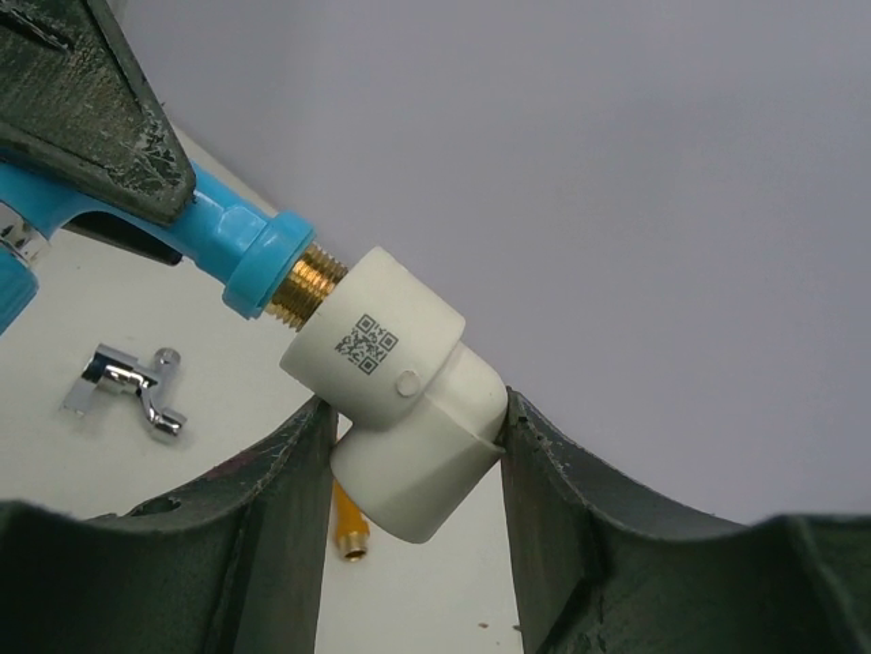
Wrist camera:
If the image were displayed upside down on a monitor, which of the QR code or the elbow fitting would a viewer see further up the screen?
the elbow fitting

If y grows downward from the top of the photo, does the QR code have a smaller y than the elbow fitting?
yes

